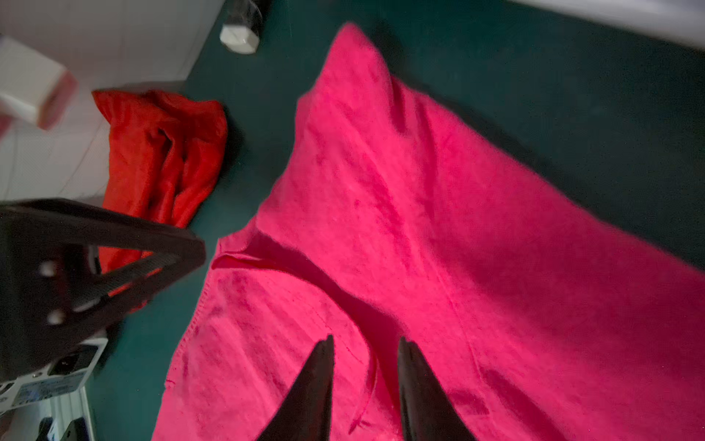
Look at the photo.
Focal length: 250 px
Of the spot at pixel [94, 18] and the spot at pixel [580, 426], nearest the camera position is the spot at pixel [580, 426].
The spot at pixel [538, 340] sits 130 mm from the camera.
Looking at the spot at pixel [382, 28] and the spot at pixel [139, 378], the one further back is the spot at pixel [139, 378].
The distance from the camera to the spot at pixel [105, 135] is 343 mm.
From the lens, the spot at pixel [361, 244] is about 177 mm away.
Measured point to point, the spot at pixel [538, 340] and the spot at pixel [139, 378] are 394 mm apart.
